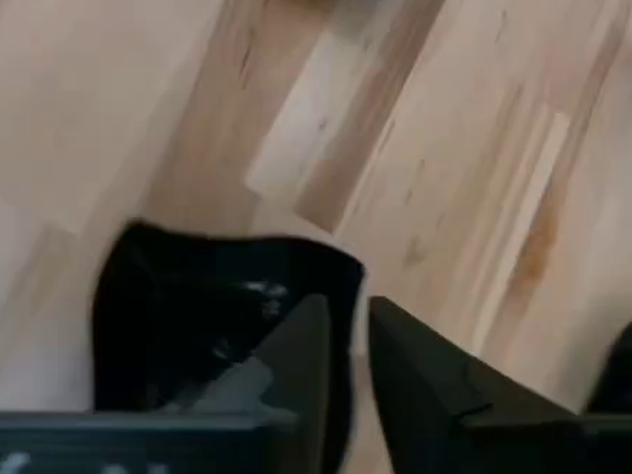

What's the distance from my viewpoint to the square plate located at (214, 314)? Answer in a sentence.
From the lens, the square plate located at (214, 314) is about 7.1 inches away.
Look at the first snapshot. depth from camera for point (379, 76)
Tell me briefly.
Along the camera's viewing axis, point (379, 76) is 8.4 inches out.
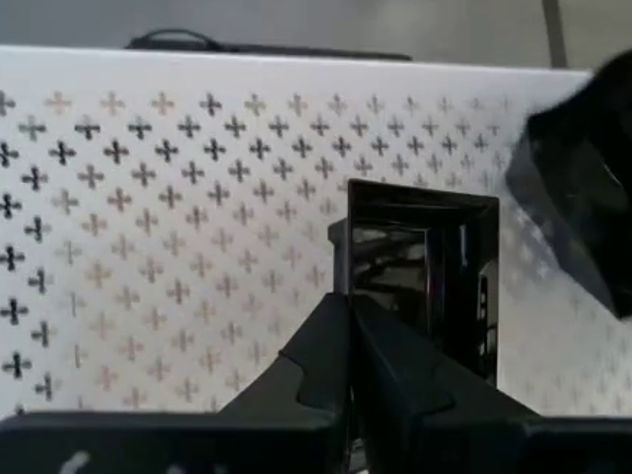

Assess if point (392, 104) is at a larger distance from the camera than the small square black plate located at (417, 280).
Yes.
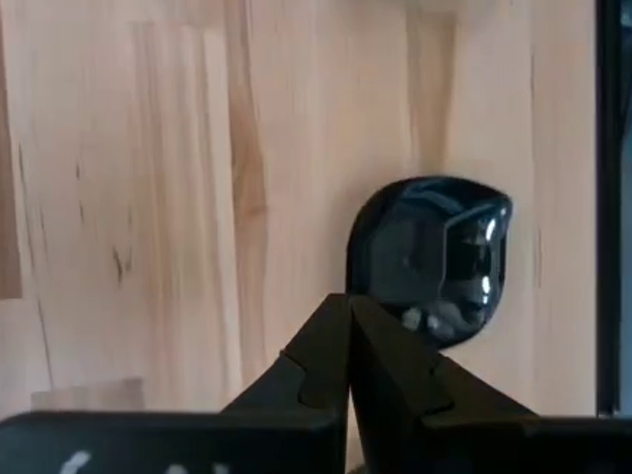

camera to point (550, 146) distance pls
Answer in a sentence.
The estimated depth of point (550, 146) from the camera is 11.1 inches.
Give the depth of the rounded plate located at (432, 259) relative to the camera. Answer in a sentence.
Measured from the camera, the rounded plate located at (432, 259) is 9.2 inches away.
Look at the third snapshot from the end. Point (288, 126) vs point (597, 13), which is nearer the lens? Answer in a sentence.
In the comparison between point (288, 126) and point (597, 13), the closer to the camera is point (288, 126).
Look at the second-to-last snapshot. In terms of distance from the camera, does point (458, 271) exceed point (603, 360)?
No.
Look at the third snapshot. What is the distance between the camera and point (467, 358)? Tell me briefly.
Point (467, 358) lies at roughly 10.5 inches from the camera.
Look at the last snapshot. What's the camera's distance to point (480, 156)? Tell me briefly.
Point (480, 156) is at a depth of 10.4 inches.
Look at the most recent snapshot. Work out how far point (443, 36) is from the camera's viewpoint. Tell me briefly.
The distance from the camera to point (443, 36) is 9.9 inches.
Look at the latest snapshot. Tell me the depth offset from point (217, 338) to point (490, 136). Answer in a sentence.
The depth gap between point (217, 338) and the farther point (490, 136) is 2.0 inches.
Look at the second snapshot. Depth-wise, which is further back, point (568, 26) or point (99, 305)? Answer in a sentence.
Checking point (568, 26) against point (99, 305), the farther from the camera turns out to be point (568, 26).
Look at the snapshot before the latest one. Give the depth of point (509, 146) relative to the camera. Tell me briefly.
The picture puts point (509, 146) at a depth of 8.0 inches.
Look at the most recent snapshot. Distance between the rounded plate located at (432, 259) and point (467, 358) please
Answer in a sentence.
As the crow flies, the rounded plate located at (432, 259) to point (467, 358) is 2.8 inches.
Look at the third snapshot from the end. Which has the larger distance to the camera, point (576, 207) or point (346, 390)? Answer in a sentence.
Between point (346, 390) and point (576, 207), the one that lies farther from the camera is point (576, 207).
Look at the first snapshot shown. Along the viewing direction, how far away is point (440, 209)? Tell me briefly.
By my estimate, point (440, 209) is 8.5 inches from the camera.
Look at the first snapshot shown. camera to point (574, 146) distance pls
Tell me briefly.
Looking through the camera, point (574, 146) is about 9.5 inches away.
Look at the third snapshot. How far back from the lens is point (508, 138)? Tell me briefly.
Point (508, 138) lies at roughly 10.6 inches from the camera.
